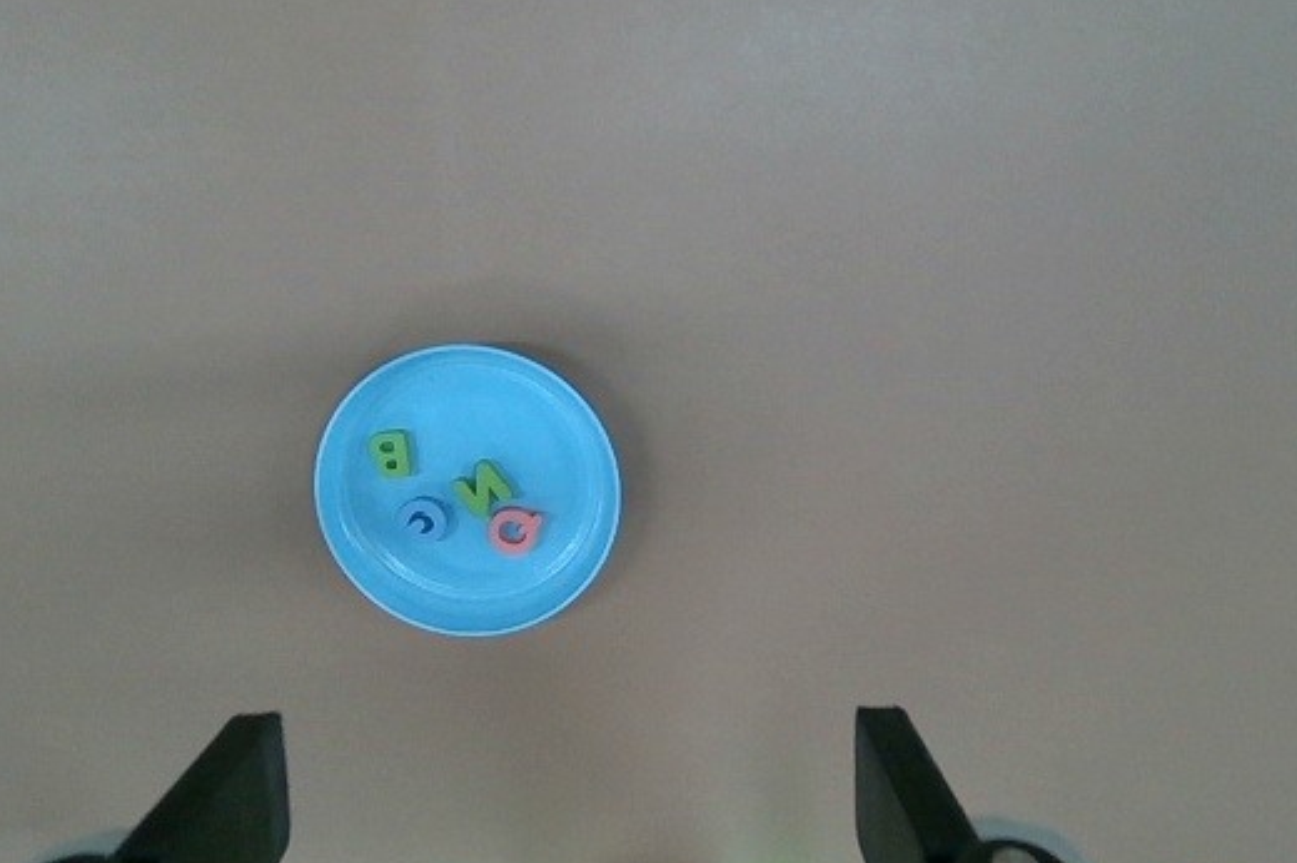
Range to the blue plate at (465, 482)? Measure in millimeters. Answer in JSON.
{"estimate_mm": 642}
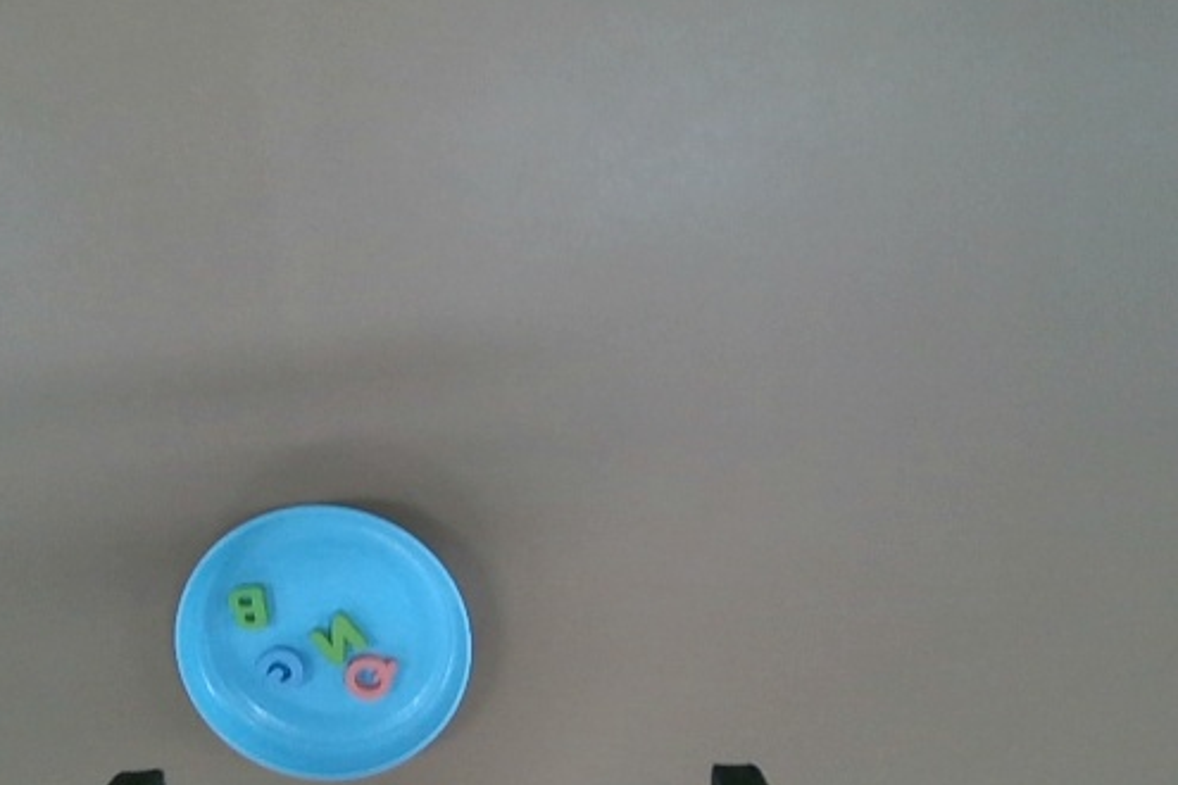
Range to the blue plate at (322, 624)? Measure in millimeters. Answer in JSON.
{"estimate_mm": 634}
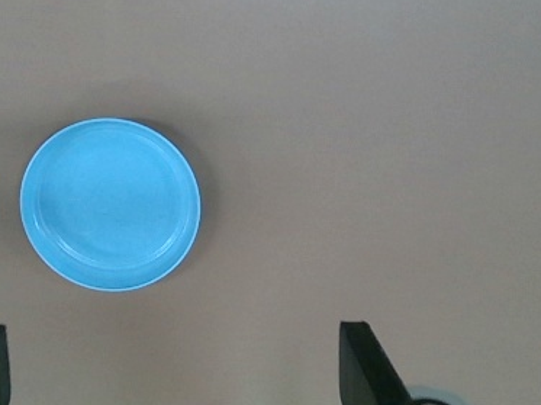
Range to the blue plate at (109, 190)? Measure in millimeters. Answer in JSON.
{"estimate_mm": 632}
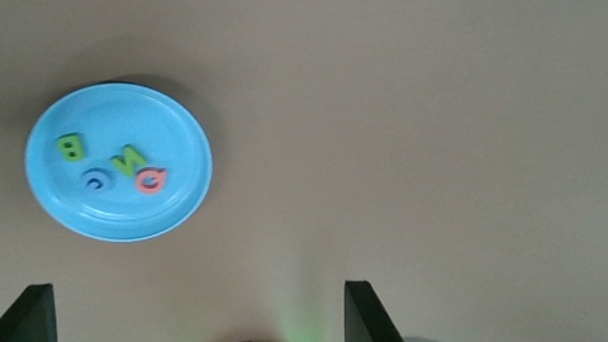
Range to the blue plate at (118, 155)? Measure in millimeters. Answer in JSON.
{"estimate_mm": 549}
